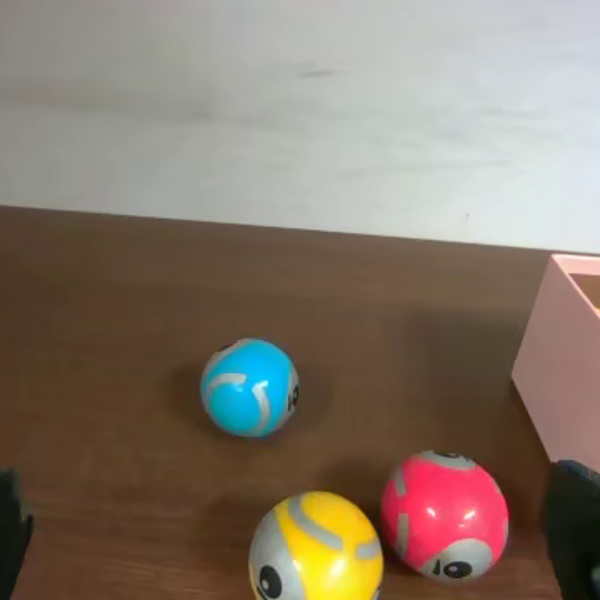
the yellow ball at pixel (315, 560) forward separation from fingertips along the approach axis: 8 centimeters
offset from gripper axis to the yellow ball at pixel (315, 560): right 1 centimeter, then down 12 centimeters
